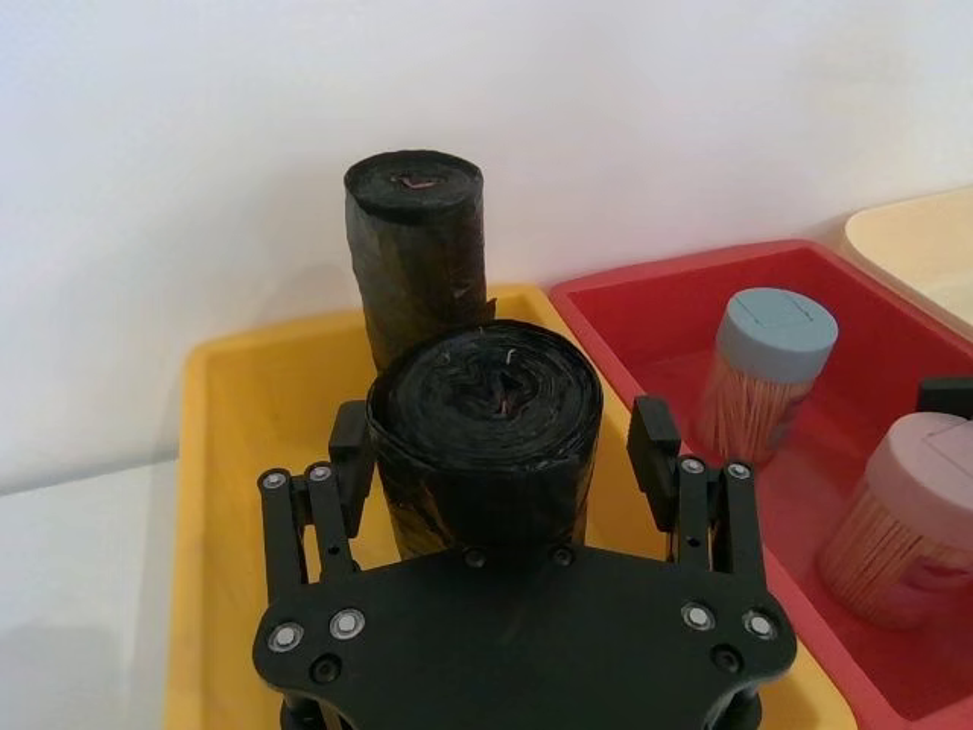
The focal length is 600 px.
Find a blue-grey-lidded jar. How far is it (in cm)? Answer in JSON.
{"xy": [779, 335], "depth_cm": 28.2}
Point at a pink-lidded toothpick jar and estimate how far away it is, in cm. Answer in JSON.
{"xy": [897, 558], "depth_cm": 23.0}
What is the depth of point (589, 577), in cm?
11.3
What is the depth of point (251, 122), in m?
0.228
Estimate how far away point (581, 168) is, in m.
0.297
